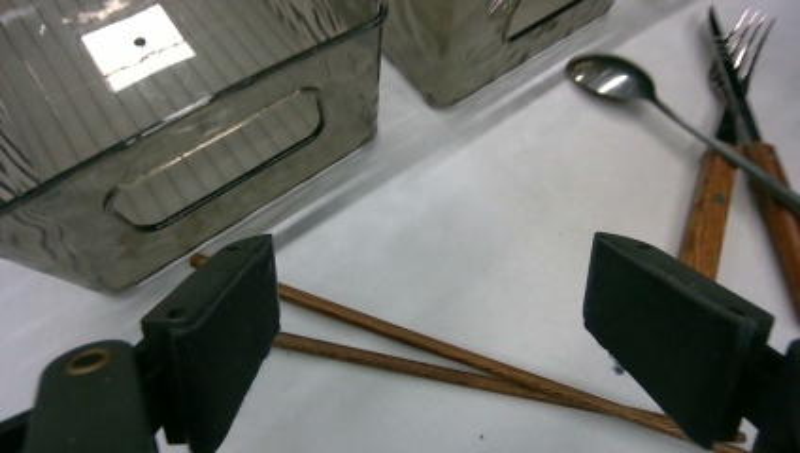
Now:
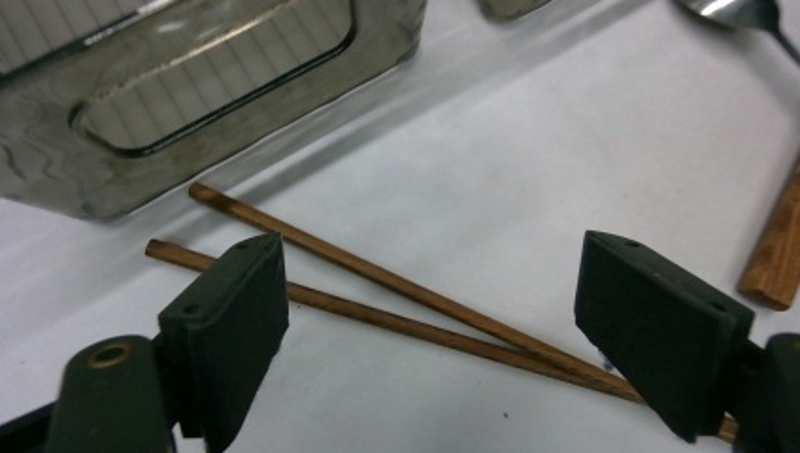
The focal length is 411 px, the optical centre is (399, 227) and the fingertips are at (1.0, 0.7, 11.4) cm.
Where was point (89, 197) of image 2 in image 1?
[104, 270]
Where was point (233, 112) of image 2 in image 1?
[227, 192]
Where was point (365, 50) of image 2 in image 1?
[333, 137]
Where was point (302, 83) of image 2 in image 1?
[283, 166]
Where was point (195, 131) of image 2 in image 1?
[196, 209]
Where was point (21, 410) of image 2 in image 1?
out of view
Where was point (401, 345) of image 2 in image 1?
[381, 380]
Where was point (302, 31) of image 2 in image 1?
[282, 126]
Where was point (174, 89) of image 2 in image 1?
[176, 179]
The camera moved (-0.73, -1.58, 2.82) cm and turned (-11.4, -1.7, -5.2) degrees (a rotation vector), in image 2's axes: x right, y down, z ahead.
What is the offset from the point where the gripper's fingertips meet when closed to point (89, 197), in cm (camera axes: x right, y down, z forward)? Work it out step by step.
Same point in image 1: (104, 270)
Lens distortion: small
With the camera's turn undone = (104, 270) rotated by (11.4, 1.7, 5.2) degrees = (122, 162)
Disparity in y = 162 - 197 = -35 px
Pixels from centre = 162 - 227 = -65 px
Depth = (focal length * move down - pixels from centre * move ahead) / disparity = (411 * (-1.58) - (-65) * 2.82) / (-35) = (-649.38 - (-183.3)) / (-35) = -466.08 / (-35) = 13.3 cm
Right of the camera ≈ -10.2 cm
Down from the camera ≈ -1.0 cm
From the fingertips = (right, down, depth) - fingertips = (-10.2, -1.0, 13.3) - (1.0, 0.7, 11.4) = (-11.2, -1.7, 1.9) cm
Between the fingers? no
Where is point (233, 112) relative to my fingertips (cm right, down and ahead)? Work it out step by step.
Same point in image 1: (227, 192)
Lens distortion: small
With the camera's turn undone = (227, 192) rotated by (11.4, 1.7, 5.2) degrees = (242, 92)
Disparity in y = 92 - 112 = -20 px
Pixels from centre = 92 - 227 = -135 px
Depth = (focal length * move down - pixels from centre * move ahead) / disparity = (411 * (-1.58) - (-135) * 2.82) / (-20) = (-649.38 - (-380.7)) / (-20) = -268.68 / (-20) = 13.4 cm
Right of the camera = (x - centre x) * depth / focal length = (233 - 399) * 13.4 / 411 = -5.4 cm
Down from the camera = (y - centre y) * depth / focal length = (112 - 227) * 13.4 / 411 = -3.7 cm
From the fingertips = (right, down, depth) - fingertips = (-5.4, -3.7, 13.4) - (1.0, 0.7, 11.4) = (-6.4, -4.4, 2.0) cm
Between the fingers? no
